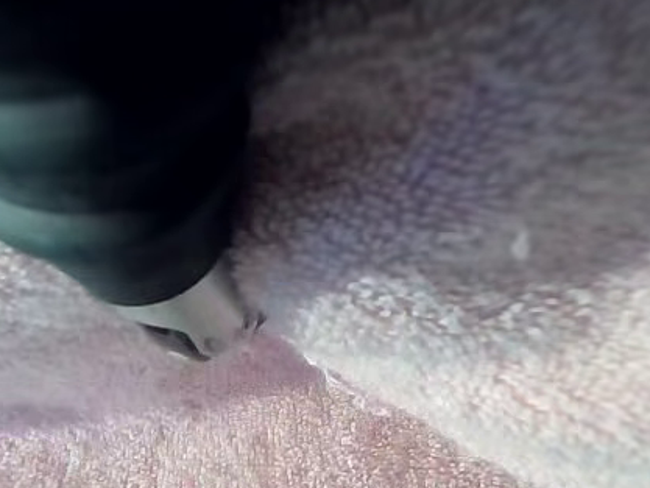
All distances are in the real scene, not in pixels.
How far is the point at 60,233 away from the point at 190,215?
0.066 ft

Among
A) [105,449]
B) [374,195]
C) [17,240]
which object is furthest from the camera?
[105,449]

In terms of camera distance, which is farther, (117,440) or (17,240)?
(117,440)

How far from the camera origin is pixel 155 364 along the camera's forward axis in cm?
11.1

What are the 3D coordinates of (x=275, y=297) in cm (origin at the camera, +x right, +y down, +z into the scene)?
(-1.0, 1.0, 9.3)

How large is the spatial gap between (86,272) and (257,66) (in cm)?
4.4

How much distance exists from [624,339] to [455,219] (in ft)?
0.141

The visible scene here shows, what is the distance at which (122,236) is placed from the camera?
70 millimetres

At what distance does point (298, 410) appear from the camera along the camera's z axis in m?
0.122

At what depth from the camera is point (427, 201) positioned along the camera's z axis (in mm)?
91

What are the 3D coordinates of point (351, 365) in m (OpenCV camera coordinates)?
(0.006, 0.027, 0.104)

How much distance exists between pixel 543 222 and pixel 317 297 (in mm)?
45

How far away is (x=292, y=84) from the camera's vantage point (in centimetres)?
8.1

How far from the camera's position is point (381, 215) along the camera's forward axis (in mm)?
91

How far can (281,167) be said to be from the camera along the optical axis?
87 mm

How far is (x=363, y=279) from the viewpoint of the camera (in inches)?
3.61

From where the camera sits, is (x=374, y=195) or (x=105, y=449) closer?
(x=374, y=195)

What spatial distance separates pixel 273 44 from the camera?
2.92 inches

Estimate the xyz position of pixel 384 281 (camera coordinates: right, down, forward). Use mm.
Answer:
(11, 7, 92)

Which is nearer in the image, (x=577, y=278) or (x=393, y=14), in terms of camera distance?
(x=393, y=14)

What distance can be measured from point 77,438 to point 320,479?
66mm

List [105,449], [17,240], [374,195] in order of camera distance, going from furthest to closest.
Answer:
1. [105,449]
2. [374,195]
3. [17,240]
